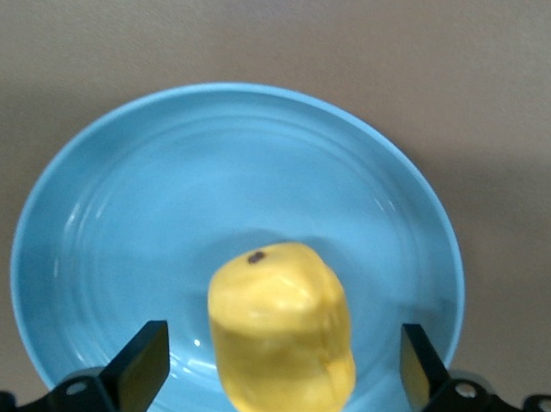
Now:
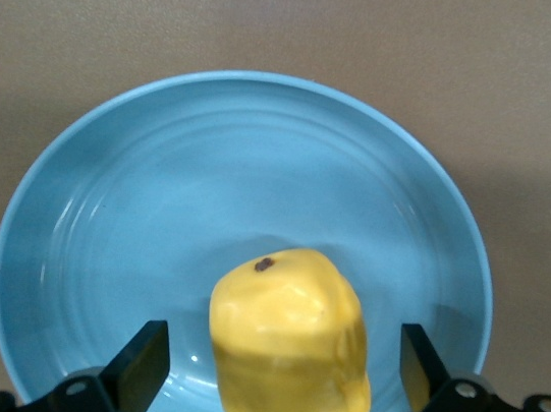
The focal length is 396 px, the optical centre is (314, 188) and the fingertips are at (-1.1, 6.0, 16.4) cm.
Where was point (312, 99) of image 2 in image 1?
[299, 107]
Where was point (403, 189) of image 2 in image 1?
[385, 188]
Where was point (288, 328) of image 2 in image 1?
[277, 314]
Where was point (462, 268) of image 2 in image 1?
[438, 258]
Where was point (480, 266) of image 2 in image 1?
[453, 257]
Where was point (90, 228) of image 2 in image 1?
[98, 224]
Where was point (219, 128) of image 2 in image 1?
[215, 132]
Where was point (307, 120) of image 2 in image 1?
[295, 125]
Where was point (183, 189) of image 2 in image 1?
[183, 187]
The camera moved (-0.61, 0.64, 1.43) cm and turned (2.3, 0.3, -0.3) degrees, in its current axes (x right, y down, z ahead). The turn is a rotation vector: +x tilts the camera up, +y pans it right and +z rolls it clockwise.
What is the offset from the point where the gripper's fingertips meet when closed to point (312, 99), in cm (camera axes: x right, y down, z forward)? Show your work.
Same point in image 1: (299, 107)
Lens distortion: small
Corrected for the turn = (299, 107) rotated by (-2.3, -0.3, 0.3) degrees = (297, 123)
Parallax in y = 123 − 99 = 24 px
Pixels from centre = 123 − 188 = -65 px
Depth = (focal length × move down − pixels from centre × move ahead) ÷ parallax = (396 × 0.64 − (-65) × 1.43) ÷ 24 = (253.44 − (-92.95)) ÷ 24 = 346.39 ÷ 24 = 14.4 cm
Right of the camera = (x − centre x) × depth ÷ focal length = (312 − 314) × 14.4 ÷ 396 = -0.1 cm
Down from the camera = (y − centre y) × depth ÷ focal length = (99 − 188) × 14.4 ÷ 396 = -3.2 cm
Offset = (right, down, depth) − fingertips = (-0.1, -3.2, 14.4) − (-1.1, 6.0, 16.4) = (1.0, -9.2, -2.0) cm
Is that point where the fingertips would close? no
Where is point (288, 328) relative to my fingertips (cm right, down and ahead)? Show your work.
Same point in image 1: (277, 314)
Lens distortion: small
Corrected for the turn = (277, 314) rotated by (-2.3, -0.3, 0.3) degrees = (274, 332)
Parallax in x = 274 − 288 = -14 px
Pixels from centre = 274 − 314 = -40 px
Depth = (focal length × move right − pixels from centre × move ahead) ÷ parallax = (396 × (-0.61) − (-40) × 1.43) ÷ (-14) = (-241.56 − (-57.2)) ÷ (-14) = -184.36 ÷ (-14) = 13.2 cm
Right of the camera = (x − centre x) × depth ÷ focal length = (288 − 314) × 13.2 ÷ 396 = -0.9 cm
Down from the camera = (y − centre y) × depth ÷ focal length = (328 − 188) × 13.2 ÷ 396 = 4.7 cm
Offset = (right, down, depth) − fingertips = (-0.9, 4.7, 13.2) − (-1.1, 6.0, 16.4) = (0.2, -1.3, -3.2) cm
Is that point where the fingertips would close? maybe
